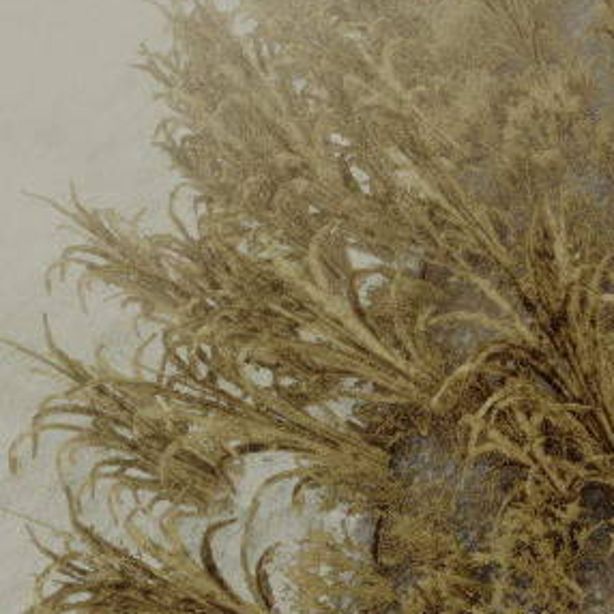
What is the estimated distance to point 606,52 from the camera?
5226mm

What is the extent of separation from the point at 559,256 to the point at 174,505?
7.46 ft

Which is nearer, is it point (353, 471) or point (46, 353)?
point (353, 471)

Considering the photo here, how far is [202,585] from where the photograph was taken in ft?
12.4

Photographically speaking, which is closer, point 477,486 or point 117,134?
point 477,486

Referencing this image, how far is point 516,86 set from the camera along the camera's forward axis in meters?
5.26

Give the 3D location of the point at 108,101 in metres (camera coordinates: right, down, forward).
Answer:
(-3.16, -3.40, 12.78)

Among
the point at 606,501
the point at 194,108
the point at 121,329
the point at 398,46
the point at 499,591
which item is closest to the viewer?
the point at 499,591

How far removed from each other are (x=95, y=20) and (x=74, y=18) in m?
1.49

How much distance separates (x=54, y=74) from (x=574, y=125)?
13553 mm

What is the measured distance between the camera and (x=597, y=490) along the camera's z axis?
10.3ft

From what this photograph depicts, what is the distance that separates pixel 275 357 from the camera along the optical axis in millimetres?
4477

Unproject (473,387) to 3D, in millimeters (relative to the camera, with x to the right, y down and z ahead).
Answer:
(640, 309, 2521)

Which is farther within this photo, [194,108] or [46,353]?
[46,353]

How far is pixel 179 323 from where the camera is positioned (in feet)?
12.8

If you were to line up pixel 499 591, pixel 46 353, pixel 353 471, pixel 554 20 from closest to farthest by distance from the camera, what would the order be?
pixel 499 591 → pixel 353 471 → pixel 554 20 → pixel 46 353

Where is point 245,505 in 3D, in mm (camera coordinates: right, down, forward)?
(-404, 1475, 5167)

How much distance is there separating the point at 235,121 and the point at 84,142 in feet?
20.4

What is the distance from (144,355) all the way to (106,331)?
3.03ft

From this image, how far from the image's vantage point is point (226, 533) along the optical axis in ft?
16.8

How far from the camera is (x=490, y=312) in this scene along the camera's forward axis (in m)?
4.29

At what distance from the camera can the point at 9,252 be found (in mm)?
10966

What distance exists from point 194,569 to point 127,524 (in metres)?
0.51
